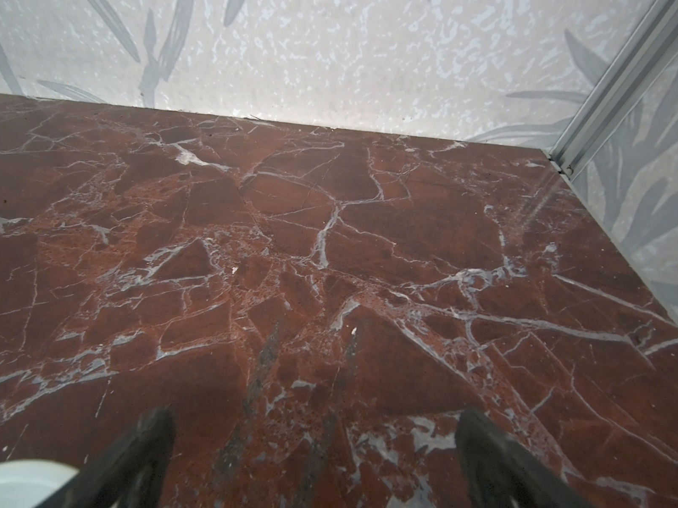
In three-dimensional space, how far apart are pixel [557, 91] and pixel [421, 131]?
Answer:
16.4 centimeters
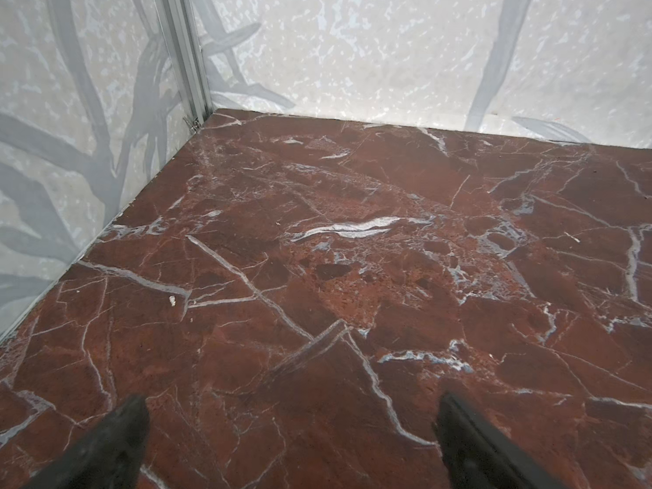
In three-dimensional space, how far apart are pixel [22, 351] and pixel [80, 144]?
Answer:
19.9 centimeters
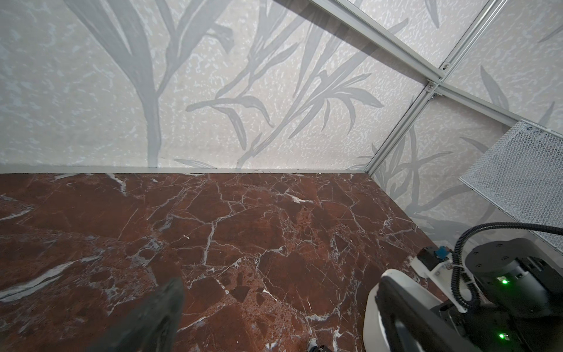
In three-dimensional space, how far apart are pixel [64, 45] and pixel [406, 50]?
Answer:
68.4 centimeters
